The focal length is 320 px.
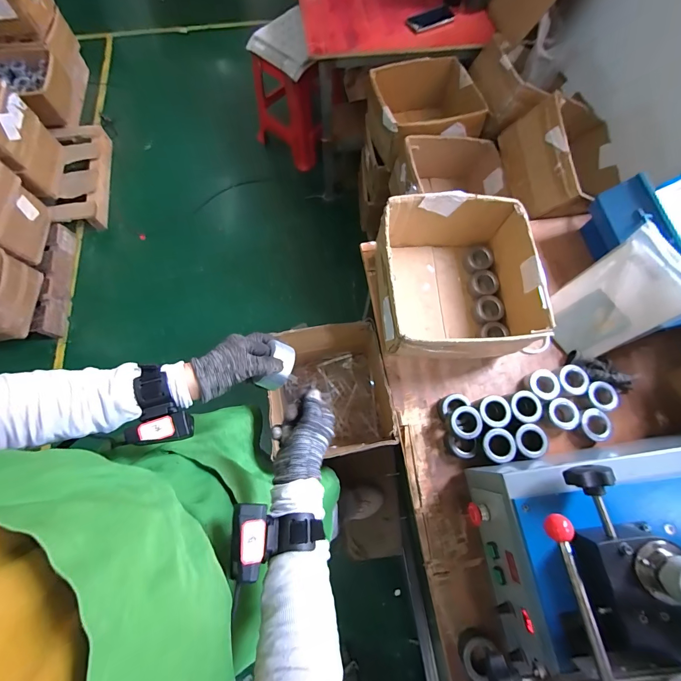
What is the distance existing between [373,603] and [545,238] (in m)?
1.337

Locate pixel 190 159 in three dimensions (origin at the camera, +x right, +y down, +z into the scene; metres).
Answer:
(-0.799, -0.964, 1.718)

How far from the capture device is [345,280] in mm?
1615

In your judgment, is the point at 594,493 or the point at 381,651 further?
the point at 381,651

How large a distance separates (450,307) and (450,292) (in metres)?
0.043

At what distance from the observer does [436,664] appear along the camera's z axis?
3.717ft

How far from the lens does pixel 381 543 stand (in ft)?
3.911

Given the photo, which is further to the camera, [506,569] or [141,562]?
[506,569]

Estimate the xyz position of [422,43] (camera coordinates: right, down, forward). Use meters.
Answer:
(0.281, -1.016, 1.102)

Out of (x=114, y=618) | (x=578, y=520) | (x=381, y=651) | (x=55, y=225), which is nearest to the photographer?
(x=114, y=618)

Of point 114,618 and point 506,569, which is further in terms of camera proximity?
point 506,569

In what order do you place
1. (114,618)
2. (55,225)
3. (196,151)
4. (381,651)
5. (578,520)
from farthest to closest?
(196,151)
(55,225)
(381,651)
(578,520)
(114,618)

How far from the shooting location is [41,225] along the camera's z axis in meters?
1.386

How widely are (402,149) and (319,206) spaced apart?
76.3 centimetres

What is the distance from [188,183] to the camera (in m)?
1.695

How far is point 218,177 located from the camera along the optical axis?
1711mm

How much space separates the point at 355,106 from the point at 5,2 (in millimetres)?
1481

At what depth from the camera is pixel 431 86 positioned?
1.159 metres

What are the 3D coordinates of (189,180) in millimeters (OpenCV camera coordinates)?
(-797, -846, 1698)

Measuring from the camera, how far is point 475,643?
592 mm

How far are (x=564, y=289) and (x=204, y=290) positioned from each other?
149.2cm

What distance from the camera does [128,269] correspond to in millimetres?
1574

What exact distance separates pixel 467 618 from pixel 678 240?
0.883 metres
